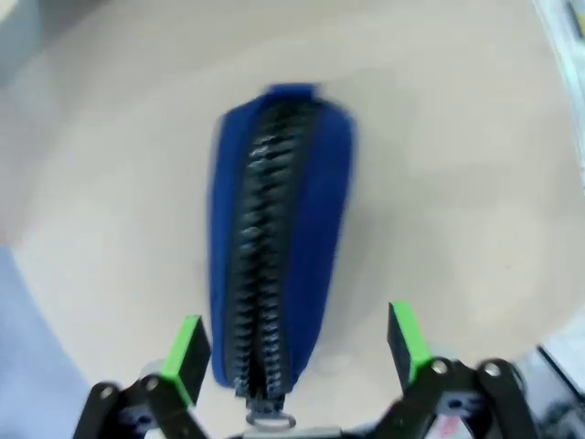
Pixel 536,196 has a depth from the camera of 0.243 m.
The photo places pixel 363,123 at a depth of 0.239 m.
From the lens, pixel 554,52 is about 0.207 m away.
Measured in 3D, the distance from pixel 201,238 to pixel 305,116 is 0.149 m.
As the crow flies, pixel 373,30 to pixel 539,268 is 0.266 m.
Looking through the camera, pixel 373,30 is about 0.220 m away.
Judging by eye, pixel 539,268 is 0.260 m from the camera.
